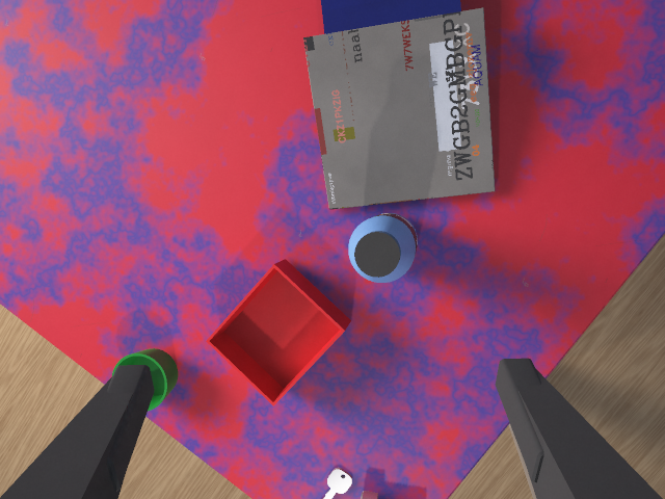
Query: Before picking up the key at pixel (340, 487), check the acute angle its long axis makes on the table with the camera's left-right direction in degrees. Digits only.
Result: 57
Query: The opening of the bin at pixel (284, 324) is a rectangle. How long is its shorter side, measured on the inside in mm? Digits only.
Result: 74
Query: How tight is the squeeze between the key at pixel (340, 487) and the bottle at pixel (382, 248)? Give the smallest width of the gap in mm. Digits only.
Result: 183
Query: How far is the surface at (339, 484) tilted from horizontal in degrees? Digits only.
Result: 0
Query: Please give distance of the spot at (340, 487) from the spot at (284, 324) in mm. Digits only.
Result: 153
